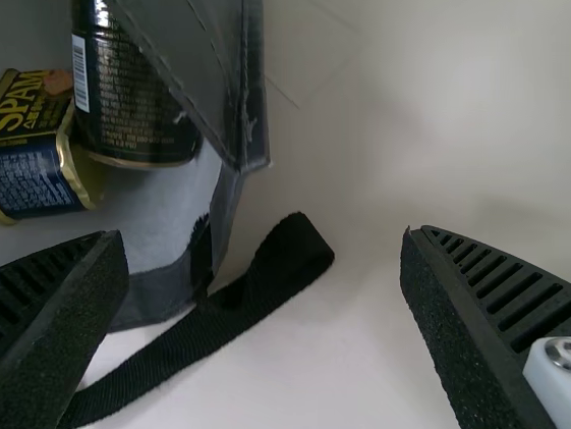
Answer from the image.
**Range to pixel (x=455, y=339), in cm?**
approximately 7.9cm

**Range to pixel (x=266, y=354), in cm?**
approximately 18.2cm

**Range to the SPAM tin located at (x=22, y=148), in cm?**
approximately 19.5cm

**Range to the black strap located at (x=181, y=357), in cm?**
approximately 19.7cm

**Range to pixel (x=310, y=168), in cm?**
approximately 20.2cm

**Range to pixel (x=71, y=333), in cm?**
approximately 8.5cm

